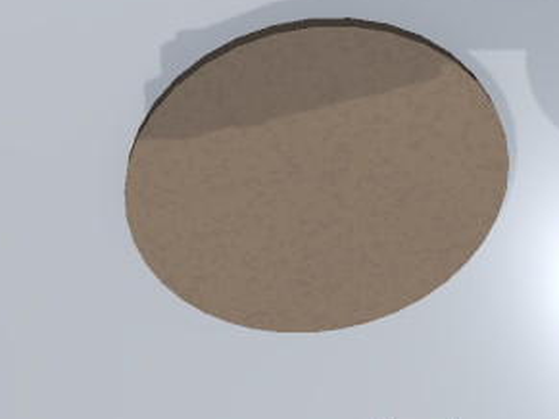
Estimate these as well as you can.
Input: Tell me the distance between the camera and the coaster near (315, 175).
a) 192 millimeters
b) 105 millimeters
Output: a
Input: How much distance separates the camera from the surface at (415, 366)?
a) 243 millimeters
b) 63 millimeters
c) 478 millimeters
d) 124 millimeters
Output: a
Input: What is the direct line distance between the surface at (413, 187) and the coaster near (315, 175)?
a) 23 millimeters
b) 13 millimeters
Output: a
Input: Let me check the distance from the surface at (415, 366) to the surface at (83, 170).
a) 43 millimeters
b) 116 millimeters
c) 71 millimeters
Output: b
